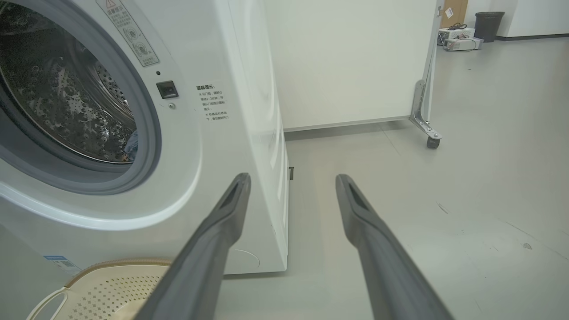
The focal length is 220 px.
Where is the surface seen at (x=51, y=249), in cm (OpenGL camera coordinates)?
(-52.9, -20.9, -48.0)

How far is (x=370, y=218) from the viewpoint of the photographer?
8.2cm

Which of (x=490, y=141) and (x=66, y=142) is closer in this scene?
(x=66, y=142)

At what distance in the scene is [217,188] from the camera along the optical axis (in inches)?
14.21

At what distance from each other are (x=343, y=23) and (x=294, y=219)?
0.709m

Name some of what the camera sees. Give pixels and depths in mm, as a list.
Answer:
- bin (489,24): 2045 mm

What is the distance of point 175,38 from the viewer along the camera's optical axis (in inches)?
9.33

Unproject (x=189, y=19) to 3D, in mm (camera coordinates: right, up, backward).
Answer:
(-96, 147, -227)

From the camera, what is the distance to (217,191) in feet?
1.196

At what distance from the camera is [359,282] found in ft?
1.644

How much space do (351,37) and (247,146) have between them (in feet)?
2.361

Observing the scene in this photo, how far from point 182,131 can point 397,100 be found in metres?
0.922

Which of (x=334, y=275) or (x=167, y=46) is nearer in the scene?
(x=167, y=46)

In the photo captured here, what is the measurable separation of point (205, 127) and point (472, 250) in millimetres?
681

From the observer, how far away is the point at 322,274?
529 mm

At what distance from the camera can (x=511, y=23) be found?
203.5 cm

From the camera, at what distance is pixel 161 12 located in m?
0.224

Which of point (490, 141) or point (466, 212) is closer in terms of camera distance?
point (466, 212)
